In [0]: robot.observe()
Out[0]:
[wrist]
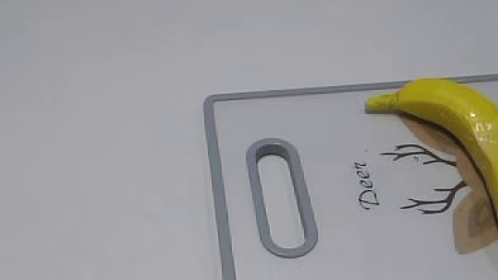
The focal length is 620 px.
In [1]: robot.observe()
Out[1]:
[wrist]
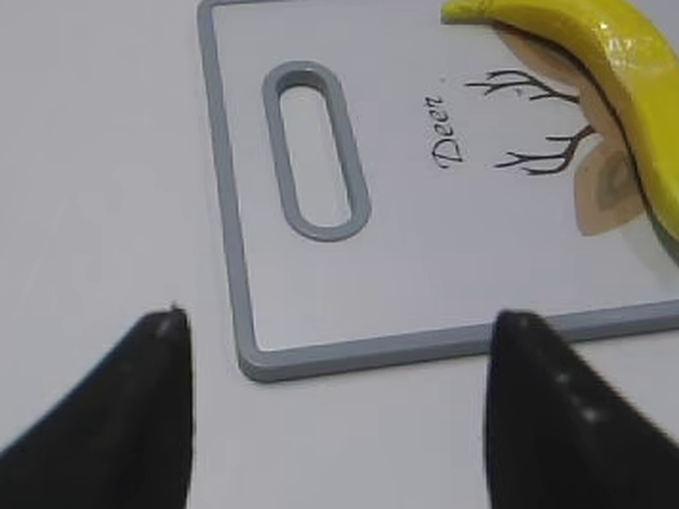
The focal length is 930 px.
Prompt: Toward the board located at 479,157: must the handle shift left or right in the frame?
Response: right

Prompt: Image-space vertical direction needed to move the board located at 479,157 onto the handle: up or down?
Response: up

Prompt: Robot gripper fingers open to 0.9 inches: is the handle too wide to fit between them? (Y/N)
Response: Y

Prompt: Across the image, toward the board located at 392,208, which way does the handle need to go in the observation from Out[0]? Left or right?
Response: right

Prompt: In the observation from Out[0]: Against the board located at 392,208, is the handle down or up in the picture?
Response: up

